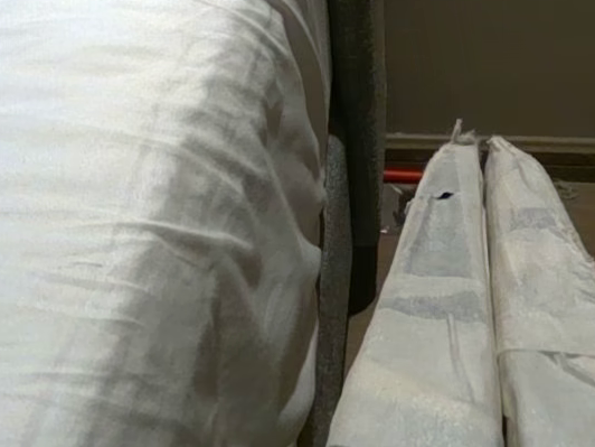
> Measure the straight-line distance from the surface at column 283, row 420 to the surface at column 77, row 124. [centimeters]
around 19.3cm
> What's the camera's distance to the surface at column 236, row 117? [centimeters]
around 34.7cm
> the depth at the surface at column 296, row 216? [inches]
around 18.9in
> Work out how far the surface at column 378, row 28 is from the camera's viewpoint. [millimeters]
around 647mm
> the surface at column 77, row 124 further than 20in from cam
no
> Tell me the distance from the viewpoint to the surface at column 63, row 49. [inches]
around 13.3in
